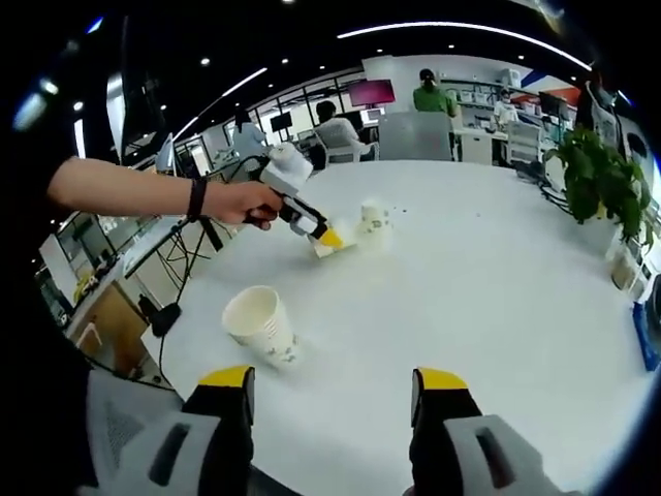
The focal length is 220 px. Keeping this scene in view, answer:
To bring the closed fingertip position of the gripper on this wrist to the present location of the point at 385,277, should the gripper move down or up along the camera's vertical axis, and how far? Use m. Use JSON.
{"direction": "up", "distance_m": 0.034}

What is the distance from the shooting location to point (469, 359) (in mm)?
211

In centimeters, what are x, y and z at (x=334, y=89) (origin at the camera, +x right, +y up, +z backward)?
(6.9, 439.9, -409.7)

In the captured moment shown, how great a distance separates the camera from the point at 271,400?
233mm

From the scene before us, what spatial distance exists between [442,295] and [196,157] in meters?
6.695

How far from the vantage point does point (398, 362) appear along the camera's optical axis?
240 millimetres

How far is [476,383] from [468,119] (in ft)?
16.537

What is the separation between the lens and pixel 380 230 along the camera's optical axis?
1.391 feet

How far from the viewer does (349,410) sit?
20.6 cm

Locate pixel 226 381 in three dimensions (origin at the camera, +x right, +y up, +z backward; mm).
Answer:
(-49, -55, -83)

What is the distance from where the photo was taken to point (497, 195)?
0.513 meters

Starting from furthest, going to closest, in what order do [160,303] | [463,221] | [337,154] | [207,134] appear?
1. [207,134]
2. [337,154]
3. [160,303]
4. [463,221]

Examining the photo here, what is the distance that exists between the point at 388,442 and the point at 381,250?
343 millimetres

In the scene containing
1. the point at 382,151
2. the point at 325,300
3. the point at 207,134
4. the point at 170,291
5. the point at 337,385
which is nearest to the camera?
the point at 337,385

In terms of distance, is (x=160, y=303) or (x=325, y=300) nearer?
(x=325, y=300)

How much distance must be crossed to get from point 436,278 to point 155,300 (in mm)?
2016

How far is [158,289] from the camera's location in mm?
1542

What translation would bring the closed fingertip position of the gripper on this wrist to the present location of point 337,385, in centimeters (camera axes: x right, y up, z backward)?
(-0.4, -9.1, -10.8)

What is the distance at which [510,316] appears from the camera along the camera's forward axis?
230 mm

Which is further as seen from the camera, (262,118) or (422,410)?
(262,118)

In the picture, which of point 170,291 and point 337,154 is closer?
point 170,291

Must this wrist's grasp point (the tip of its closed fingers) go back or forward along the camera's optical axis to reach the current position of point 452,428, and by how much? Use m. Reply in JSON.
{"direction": "back", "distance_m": 0.079}

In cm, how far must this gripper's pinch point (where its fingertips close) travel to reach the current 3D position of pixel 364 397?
13.4

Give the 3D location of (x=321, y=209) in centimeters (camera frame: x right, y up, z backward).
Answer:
(-3.0, 17.7, -66.9)

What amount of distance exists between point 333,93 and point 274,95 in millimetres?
1608

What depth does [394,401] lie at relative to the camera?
0.663ft

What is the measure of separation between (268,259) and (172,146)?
416mm
